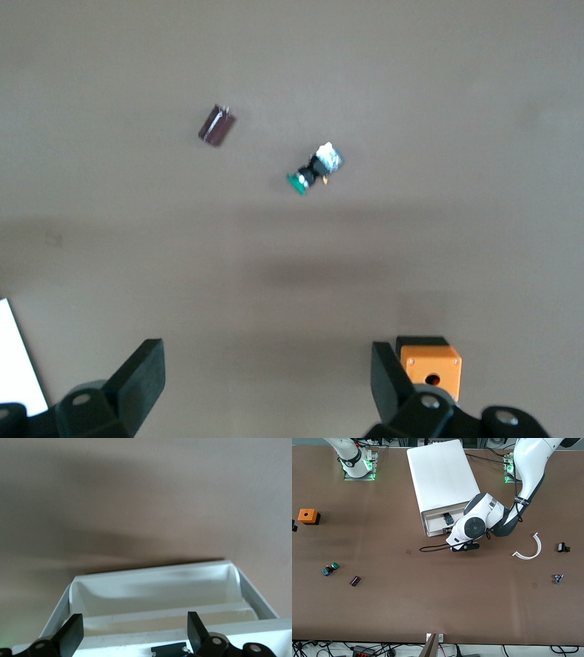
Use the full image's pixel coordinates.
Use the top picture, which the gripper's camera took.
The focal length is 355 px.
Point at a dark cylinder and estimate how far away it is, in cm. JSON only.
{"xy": [216, 124], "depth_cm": 48.7}
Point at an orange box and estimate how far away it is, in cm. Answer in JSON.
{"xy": [430, 366], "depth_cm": 50.1}
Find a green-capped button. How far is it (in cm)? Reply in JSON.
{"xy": [315, 168], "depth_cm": 49.1}
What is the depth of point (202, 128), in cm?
49.1
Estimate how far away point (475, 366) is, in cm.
56.4
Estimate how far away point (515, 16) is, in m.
0.468
